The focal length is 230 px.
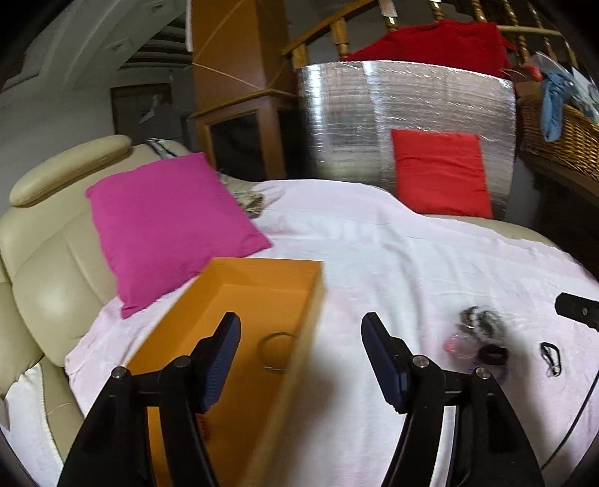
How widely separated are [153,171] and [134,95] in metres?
4.416

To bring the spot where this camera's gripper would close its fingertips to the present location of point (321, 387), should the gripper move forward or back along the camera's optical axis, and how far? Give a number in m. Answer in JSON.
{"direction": "forward", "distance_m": 0.099}

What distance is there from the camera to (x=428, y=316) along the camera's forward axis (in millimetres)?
286

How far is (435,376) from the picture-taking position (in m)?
0.063

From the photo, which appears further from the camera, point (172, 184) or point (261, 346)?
point (172, 184)

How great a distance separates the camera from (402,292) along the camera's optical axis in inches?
13.54

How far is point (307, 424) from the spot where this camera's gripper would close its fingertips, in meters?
0.152

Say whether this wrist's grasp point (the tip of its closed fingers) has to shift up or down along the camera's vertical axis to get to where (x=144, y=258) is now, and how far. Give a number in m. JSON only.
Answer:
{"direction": "up", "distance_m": 0.033}

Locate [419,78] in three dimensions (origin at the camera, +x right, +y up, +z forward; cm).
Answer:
(49.4, 73.8, 63.3)

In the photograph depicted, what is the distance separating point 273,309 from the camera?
34.2cm

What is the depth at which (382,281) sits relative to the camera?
37.4 centimetres

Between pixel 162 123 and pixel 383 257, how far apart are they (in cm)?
448.0

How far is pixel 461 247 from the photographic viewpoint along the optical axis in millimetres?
429

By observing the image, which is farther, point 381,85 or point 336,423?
point 381,85

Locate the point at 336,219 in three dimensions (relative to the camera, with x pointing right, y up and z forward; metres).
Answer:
(0.095, 0.099, 0.588)

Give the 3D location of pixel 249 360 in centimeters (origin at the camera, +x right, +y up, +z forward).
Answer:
(-6.3, -13.0, 26.6)

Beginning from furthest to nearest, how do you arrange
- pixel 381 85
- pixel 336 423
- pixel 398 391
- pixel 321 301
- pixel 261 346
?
1. pixel 381 85
2. pixel 321 301
3. pixel 261 346
4. pixel 336 423
5. pixel 398 391

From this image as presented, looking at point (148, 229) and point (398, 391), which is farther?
point (148, 229)

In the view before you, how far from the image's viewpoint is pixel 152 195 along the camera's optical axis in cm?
43.7

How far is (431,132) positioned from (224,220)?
0.876m

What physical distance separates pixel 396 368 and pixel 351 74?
107.3cm

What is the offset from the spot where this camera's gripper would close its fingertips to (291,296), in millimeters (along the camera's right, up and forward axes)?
(-12, -27, 231)

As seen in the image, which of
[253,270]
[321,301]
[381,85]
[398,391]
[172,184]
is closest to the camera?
[398,391]

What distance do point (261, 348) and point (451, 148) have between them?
94.5 cm

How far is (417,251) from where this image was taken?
0.437 metres

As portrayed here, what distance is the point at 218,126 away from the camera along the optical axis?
867 mm

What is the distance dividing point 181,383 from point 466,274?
1.482ft
